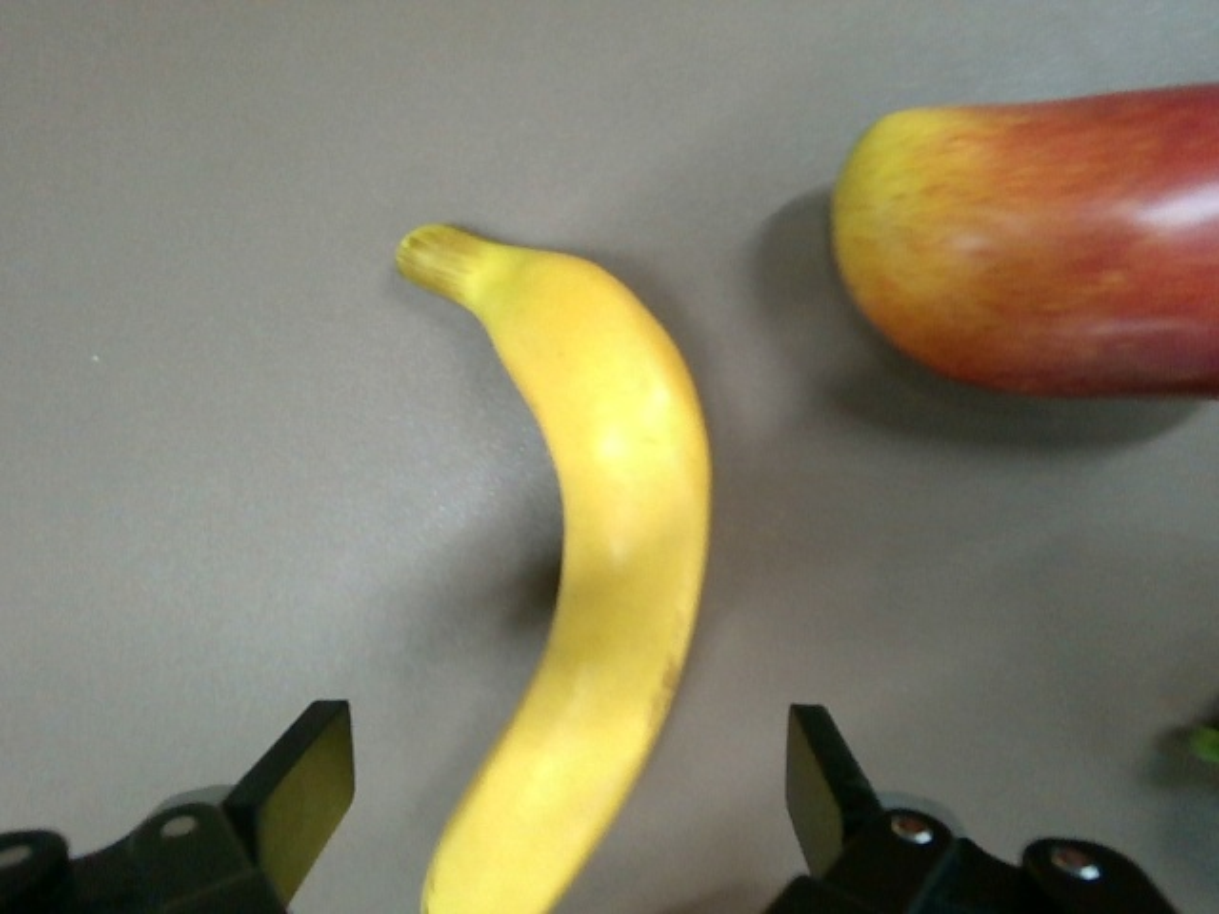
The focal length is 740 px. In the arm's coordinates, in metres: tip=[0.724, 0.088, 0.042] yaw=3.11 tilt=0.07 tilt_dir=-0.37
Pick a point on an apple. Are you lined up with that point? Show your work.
Apple: pixel (1025, 246)
Where the gripper would land: (575, 724)
Error right in the picture ≈ 0.094 m
Error up in the picture ≈ 0.105 m
Picture right, in the arm's axes = (cos(yaw), sin(yaw)) = (cos(3.11), sin(3.11)) = (-1.000, 0.032)
Picture up, in the arm's axes = (-sin(yaw), cos(yaw)) = (-0.032, -1.000)
Move = error right · picture right + error up · picture up = 0.094 · (-1.000, 0.032) + 0.105 · (-0.032, -1.000) = (-0.097, -0.102) m
New position = tip + move = (0.724, 0.088) + (-0.097, -0.102) = (0.627, -0.014) m
Distance to move = √((-0.097)² + (-0.102)²) = 0.141 m
Lined up (within 0.02 m)? 0.141 ≥ 0.02, so no
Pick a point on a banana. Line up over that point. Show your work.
Banana: pixel (599, 372)
Where the gripper would land: (575, 724)
Error right in the picture ≈ 0.007 m
Error up in the picture ≈ 0.083 m
Picture right, in the arm's axes = (cos(yaw), sin(yaw)) = (cos(3.11), sin(3.11)) = (-1.000, 0.032)
Picture up, in the arm's axes = (-sin(yaw), cos(yaw)) = (-0.032, -1.000)
Move = error right · picture right + error up · picture up = 0.007 · (-1.000, 0.032) + 0.083 · (-0.032, -1.000) = (-0.010, -0.083) m
New position = tip + move = (0.724, 0.088) + (-0.010, -0.083) = (0.714, 0.005) m
Distance to move = √((-0.010)² + (-0.083)²) = 0.084 m
Lined up already (within 0.02 m)? 0.084 ≥ 0.02, so no
